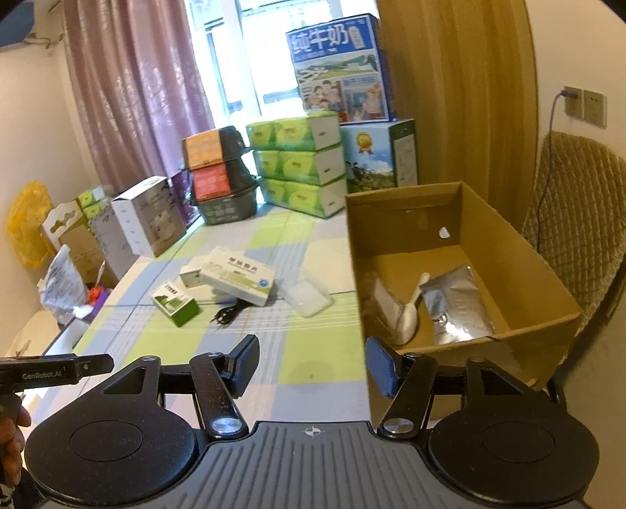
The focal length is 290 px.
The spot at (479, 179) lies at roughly 0.8 m from the camera.
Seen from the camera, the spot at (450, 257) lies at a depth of 0.5 m.
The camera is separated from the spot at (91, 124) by 1.4 m.
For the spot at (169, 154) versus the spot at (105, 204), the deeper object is the spot at (169, 154).
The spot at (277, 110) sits 1.7 m from the camera.
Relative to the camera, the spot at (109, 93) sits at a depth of 1.3 m.
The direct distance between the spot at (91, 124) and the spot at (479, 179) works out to 2.3 m.
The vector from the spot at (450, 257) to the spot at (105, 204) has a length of 1.6 m.
